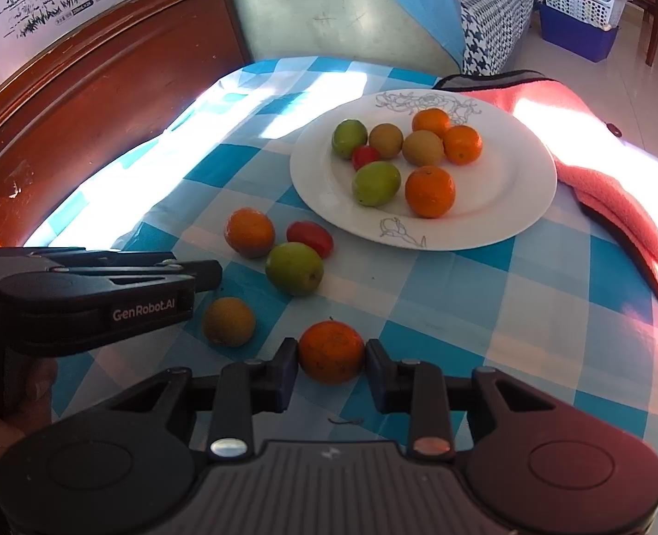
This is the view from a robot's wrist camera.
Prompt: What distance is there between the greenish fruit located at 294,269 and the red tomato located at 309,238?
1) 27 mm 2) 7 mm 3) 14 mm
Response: 1) 27 mm

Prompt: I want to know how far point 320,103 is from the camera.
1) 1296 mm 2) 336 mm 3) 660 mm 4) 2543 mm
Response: 2) 336 mm

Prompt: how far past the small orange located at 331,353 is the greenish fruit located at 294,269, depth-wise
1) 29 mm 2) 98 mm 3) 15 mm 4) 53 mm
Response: 4) 53 mm

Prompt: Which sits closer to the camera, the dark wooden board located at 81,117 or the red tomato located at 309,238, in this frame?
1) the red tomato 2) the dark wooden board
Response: 1) the red tomato

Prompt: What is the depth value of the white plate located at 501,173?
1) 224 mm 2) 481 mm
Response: 1) 224 mm

